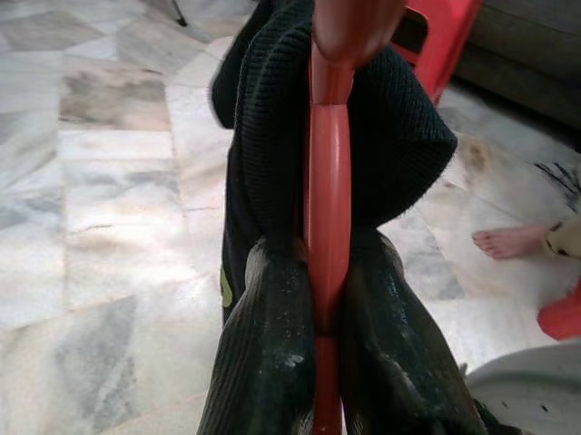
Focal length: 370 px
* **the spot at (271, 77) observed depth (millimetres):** 81
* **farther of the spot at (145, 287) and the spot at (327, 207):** spot at (145, 287)
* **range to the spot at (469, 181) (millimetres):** 1108
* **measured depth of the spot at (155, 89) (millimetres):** 1097
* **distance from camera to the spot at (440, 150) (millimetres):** 86
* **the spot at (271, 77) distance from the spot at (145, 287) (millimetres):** 784
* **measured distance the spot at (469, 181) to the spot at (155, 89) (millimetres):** 988
